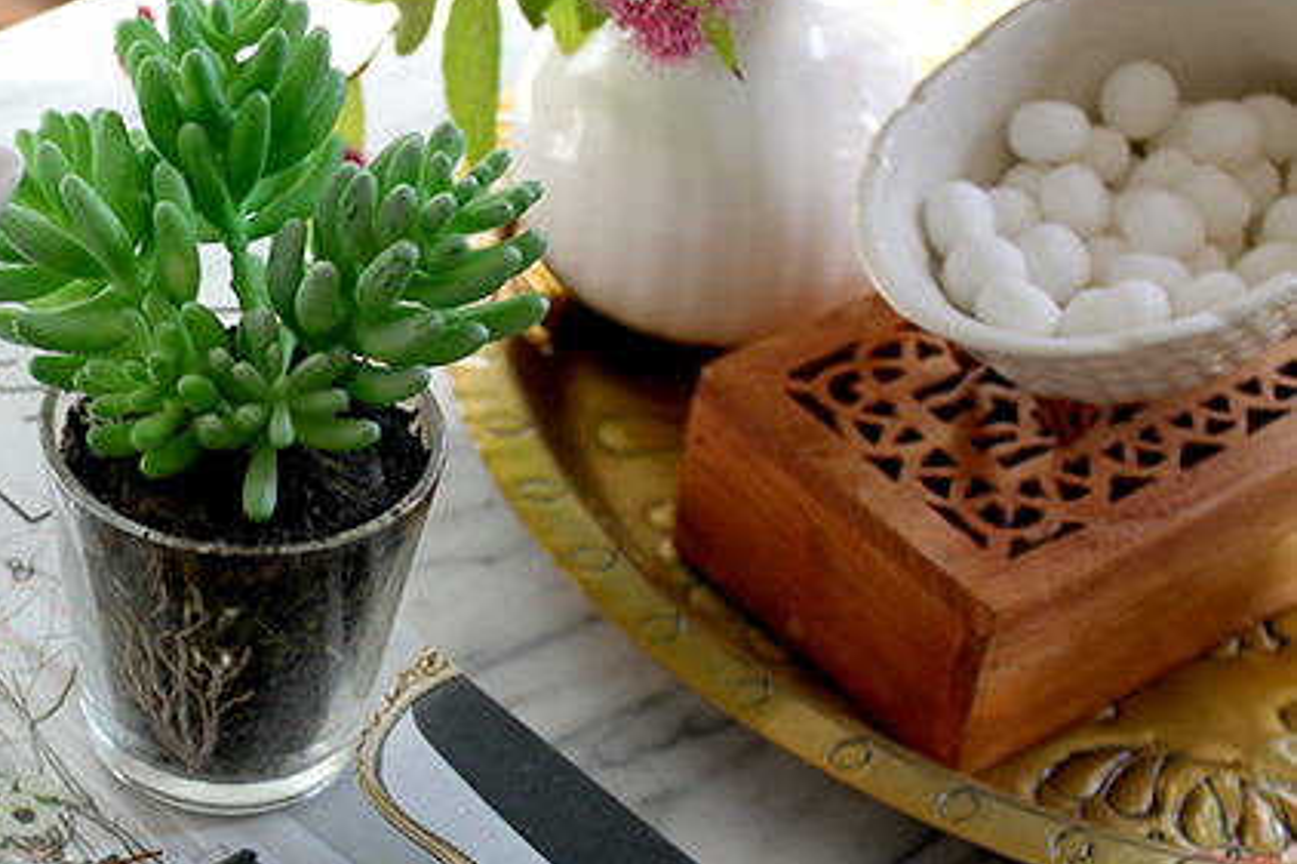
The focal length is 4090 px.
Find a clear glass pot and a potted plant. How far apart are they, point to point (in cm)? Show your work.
Clear glass pot: pixel (228, 638), depth ≈ 70.9 cm
Potted plant: pixel (241, 385), depth ≈ 67.7 cm
Difference across the image ≈ 4.2 cm
Depth difference = 70.9 - 67.7 = 3.2 cm
Total distance = √(difference across the image² + depth difference²) = √(4.2² + 3.2²) = 5.3 cm
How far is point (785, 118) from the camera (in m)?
0.848
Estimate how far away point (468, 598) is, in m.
0.855
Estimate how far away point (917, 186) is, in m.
0.823
